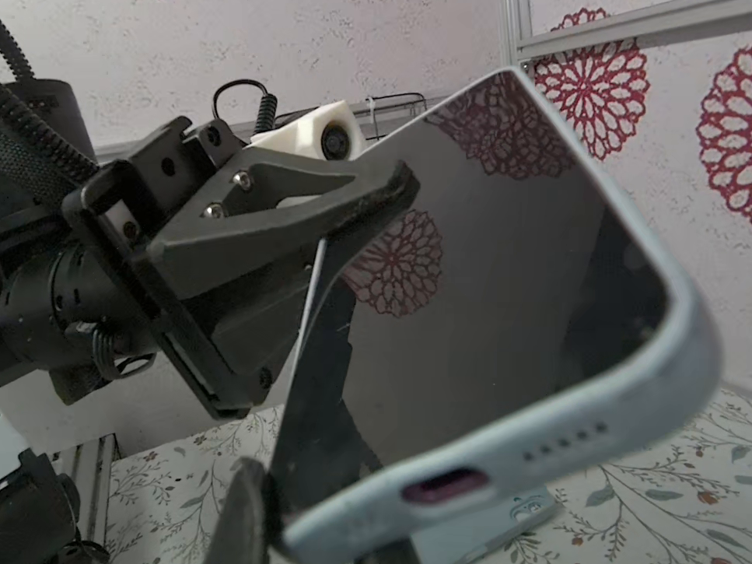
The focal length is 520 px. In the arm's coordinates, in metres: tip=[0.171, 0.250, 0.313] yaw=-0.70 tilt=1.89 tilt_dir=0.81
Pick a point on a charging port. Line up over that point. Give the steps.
Charging port: pixel (449, 487)
Where the gripper would land: (320, 509)
Error right in the image ≈ 0.021 m
Error up in the image ≈ -0.020 m, after correcting for the viewing angle (in raw pixels, the point is above the landing spot)
Image right, in the arm's axes = (cos(yaw), sin(yaw)) = (cos(-0.70), sin(-0.70)) = (0.765, -0.644)
Image up, in the arm's axes = (-sin(yaw), cos(yaw)) = (0.644, 0.765)
Move = error right × image right + error up × image up = 0.021 × (0.765, -0.644) + (-0.020) × (0.644, 0.765) = (0.003, -0.029) m
Goal = tip + move = (0.171, 0.250) + (0.003, -0.029) = (0.174, 0.221) m
Distance to move = √(0.003² + (-0.029)²) = 0.029 m
Lined up to begin with (within 0.02 m)? 0.029 ≥ 0.02, so no
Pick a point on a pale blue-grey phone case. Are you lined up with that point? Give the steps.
Pale blue-grey phone case: pixel (592, 425)
Where the gripper would land: (320, 509)
Error right in the image ≈ 0.038 m
Error up in the image ≈ -0.025 m, after correcting for the viewing angle (in raw pixels, the point is above the landing spot)
Image right, in the arm's axes = (cos(yaw), sin(yaw)) = (cos(-0.70), sin(-0.70)) = (0.765, -0.644)
Image up, in the arm's axes = (-sin(yaw), cos(yaw)) = (0.644, 0.765)
Move = error right × image right + error up × image up = 0.038 × (0.765, -0.644) + (-0.025) × (0.644, 0.765) = (0.013, -0.044) m
Goal = tip + move = (0.171, 0.250) + (0.013, -0.044) = (0.184, 0.206) m
Distance to move = √(0.013² + (-0.044)²) = 0.046 m
Lined up (within 0.02 m)? 0.046 ≥ 0.02, so no
